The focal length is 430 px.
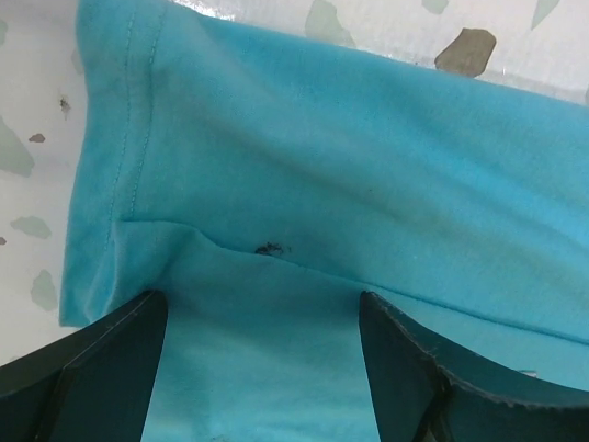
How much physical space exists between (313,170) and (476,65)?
5.9 centimetres

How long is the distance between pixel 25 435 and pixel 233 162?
0.094 meters

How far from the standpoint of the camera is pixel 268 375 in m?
0.168

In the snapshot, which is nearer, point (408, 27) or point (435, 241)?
point (408, 27)

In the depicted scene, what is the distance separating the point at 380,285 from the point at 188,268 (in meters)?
0.069

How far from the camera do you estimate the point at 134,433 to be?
0.374 feet

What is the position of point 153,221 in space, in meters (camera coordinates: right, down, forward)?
(-0.048, 0.000, 0.145)

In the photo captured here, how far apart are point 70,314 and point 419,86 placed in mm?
144

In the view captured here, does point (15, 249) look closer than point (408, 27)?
No

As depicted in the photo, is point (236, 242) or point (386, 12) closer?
point (386, 12)

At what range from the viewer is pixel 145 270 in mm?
148

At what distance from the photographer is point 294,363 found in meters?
0.165

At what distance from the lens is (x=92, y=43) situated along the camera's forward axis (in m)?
0.125

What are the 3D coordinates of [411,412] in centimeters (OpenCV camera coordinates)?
(2.5, 4.1, 9.1)

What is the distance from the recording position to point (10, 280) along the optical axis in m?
0.154

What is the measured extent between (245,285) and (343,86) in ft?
0.245

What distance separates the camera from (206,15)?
12.6 centimetres

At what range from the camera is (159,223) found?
0.144 m

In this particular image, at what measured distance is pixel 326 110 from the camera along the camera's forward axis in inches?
5.35

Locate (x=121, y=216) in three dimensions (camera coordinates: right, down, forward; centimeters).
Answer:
(-5.9, -0.2, 14.4)

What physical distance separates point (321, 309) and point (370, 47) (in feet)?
0.296
